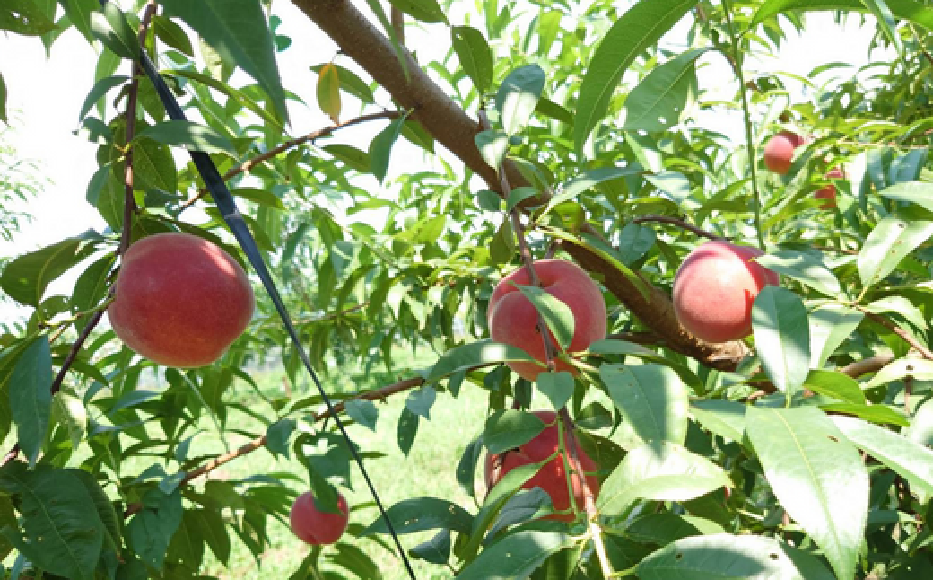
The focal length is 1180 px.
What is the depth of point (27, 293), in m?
0.70
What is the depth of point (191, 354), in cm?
73.6
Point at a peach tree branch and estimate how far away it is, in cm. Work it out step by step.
Pixel: (291, 146)
Opposite edges: (182, 205), (399, 112)
Span in pixels = sqrt((399 - 182)^2 + (205 - 112)^2) = 236 px
Real span: about 15.7 cm
Distance = focal length * real span / span in pixels = 1180 * 15.7 / 236 = 78.5 cm
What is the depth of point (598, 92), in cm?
63.4
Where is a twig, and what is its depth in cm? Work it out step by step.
Pixel: (261, 439)
Opposite edges: (124, 510), (418, 377)
Span in pixels = sqrt((418 - 124)^2 + (510 - 377)^2) = 323 px
Real span: about 24.1 cm
Distance = focal length * real span / span in pixels = 1180 * 24.1 / 323 = 88.0 cm
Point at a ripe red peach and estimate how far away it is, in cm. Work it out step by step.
Pixel: (180, 300)
Opposite edges: (115, 290), (252, 313)
Span in pixels = sqrt((252 - 115)^2 + (313 - 290)^2) = 139 px
Real span: about 8.5 cm
Distance = focal length * real span / span in pixels = 1180 * 8.5 / 139 = 72.2 cm
